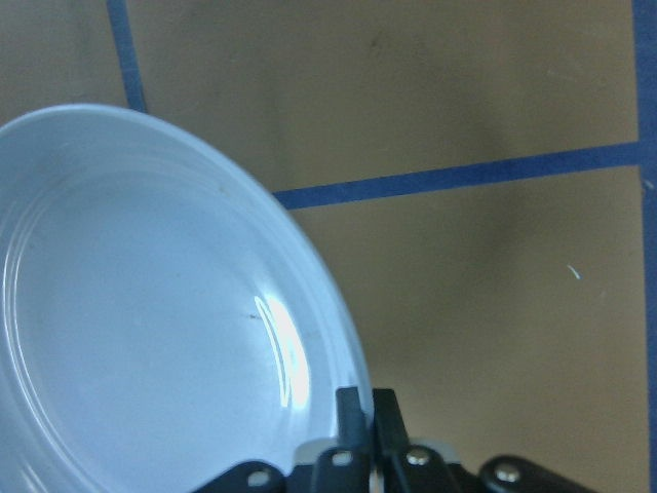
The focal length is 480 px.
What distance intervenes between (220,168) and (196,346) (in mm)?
78

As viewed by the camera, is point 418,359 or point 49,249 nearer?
point 49,249

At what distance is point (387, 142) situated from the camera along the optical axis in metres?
0.227

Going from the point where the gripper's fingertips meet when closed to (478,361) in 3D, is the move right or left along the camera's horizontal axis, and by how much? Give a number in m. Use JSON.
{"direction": "right", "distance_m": 0.062}

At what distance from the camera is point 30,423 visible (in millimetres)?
226

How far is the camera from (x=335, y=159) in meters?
0.233

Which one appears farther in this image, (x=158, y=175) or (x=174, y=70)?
(x=174, y=70)

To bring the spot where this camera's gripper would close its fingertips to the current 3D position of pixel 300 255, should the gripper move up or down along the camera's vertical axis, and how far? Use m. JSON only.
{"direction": "up", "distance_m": 0.054}

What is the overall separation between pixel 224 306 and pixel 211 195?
0.049 meters

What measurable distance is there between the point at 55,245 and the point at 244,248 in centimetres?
8.4

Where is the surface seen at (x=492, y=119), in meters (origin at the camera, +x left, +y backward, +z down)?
(-0.073, -0.217, -0.058)

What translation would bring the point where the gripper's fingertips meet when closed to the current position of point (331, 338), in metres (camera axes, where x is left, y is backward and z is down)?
(0.012, -0.033, -0.021)

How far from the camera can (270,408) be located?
8.24 inches

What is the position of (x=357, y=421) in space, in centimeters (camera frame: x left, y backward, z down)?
(-0.8, -13.3, 4.9)

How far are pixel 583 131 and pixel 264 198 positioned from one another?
0.144 meters

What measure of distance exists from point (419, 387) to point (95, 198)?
0.583 feet

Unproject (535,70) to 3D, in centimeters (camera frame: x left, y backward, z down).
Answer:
(-9.0, -21.0, -7.8)

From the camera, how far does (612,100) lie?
0.207m

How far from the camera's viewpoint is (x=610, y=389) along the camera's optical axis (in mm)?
230

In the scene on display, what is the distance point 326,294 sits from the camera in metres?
0.192

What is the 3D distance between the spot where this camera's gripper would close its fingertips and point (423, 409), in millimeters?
97

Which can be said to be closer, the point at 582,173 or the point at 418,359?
the point at 582,173

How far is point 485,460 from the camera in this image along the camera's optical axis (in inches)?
9.68

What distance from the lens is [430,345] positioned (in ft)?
0.786
